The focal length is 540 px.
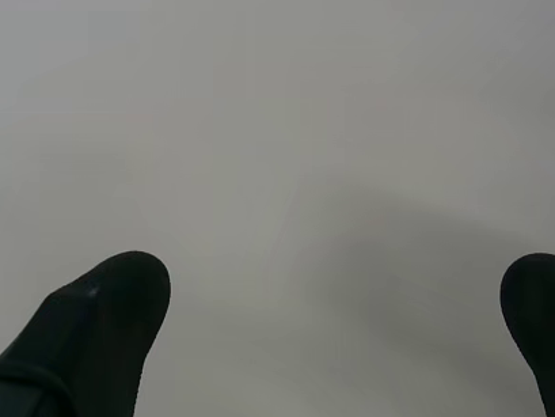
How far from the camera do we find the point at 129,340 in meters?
0.08

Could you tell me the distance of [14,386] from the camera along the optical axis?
0.06 metres

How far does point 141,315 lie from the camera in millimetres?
89

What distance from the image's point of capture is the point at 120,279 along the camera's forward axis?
84 millimetres

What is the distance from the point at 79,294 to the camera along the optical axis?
0.248ft
